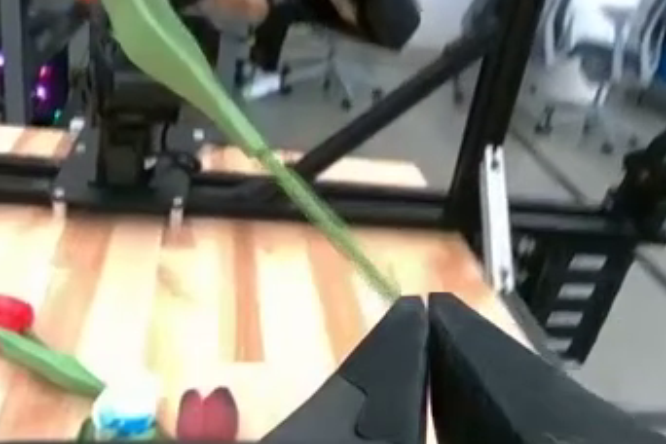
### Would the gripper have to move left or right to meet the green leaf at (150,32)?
left

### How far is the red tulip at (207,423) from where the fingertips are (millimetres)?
305

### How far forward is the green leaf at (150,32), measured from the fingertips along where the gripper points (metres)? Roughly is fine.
0.09

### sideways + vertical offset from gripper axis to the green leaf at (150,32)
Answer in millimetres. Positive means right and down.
-74, -43

